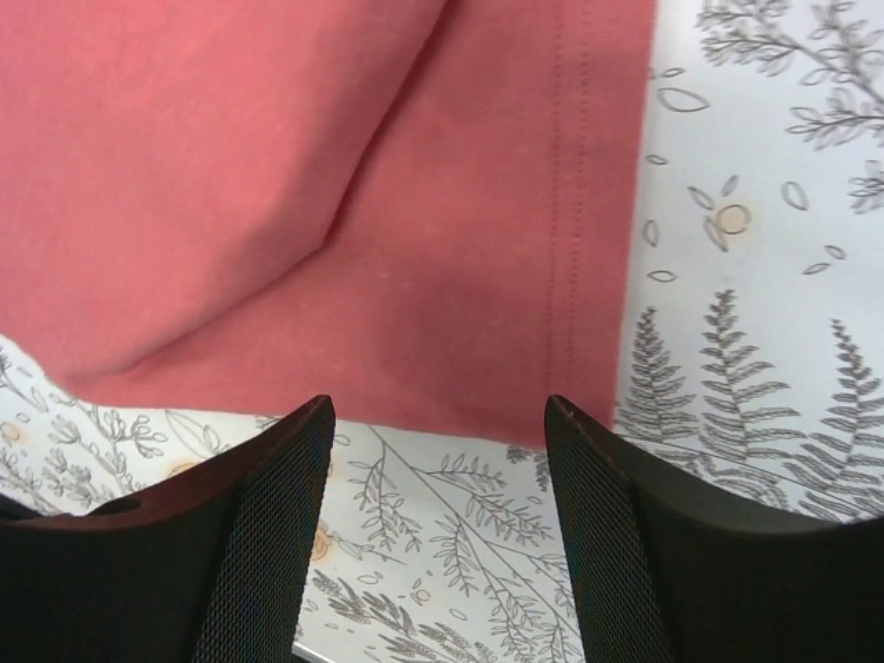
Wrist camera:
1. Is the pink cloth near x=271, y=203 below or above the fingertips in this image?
above
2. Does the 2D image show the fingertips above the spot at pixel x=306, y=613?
yes
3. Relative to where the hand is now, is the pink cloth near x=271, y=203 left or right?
left
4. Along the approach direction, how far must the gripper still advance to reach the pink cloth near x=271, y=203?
3.0 centimetres
